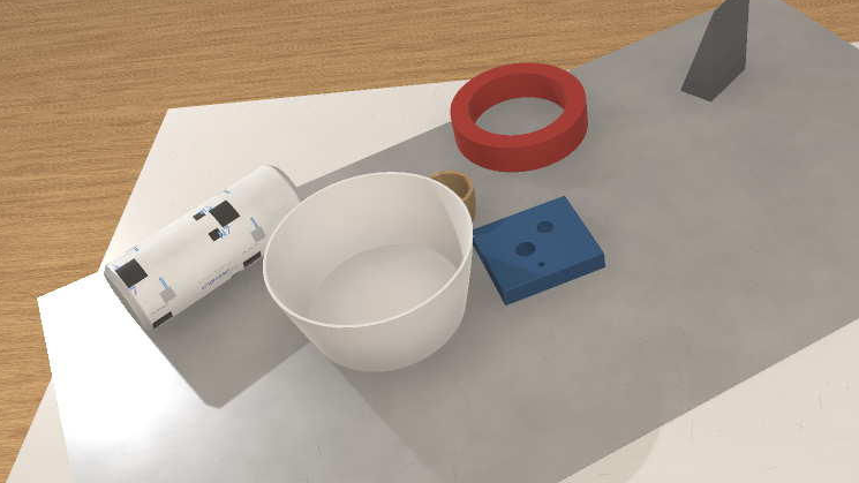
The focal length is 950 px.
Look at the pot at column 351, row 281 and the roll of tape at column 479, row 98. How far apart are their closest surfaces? About 3.3 inches
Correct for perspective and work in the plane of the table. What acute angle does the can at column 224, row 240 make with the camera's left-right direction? About 40 deg
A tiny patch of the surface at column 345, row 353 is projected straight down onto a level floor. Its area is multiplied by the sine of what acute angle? About 13 deg
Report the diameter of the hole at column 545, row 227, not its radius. About 0.4 inches
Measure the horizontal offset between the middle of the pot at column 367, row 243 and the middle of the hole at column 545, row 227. About 4.6 inches
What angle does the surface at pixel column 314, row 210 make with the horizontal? About 79 deg
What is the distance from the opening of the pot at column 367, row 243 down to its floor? About 2.2 inches
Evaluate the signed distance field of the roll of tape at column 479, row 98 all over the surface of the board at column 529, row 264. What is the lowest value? About 1.9 inches
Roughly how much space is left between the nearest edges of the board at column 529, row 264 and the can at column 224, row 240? About 4.6 inches
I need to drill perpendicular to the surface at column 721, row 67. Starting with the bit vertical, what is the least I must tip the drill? About 90 deg
